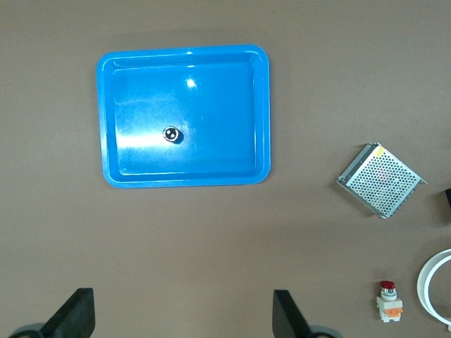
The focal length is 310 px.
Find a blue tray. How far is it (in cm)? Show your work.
Position in the image: (185, 111)
Endpoints: (99, 119), (268, 114)
Size in the image = √((268 - 99)² + (119 - 114)²) = 169 px
Real size ≈ 33.2 cm
Distance = focal length · real size / size in the image = 310 · 33.2 / 169 = 60.9 cm
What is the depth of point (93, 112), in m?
0.622
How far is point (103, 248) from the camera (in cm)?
65.4
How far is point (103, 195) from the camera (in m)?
0.641
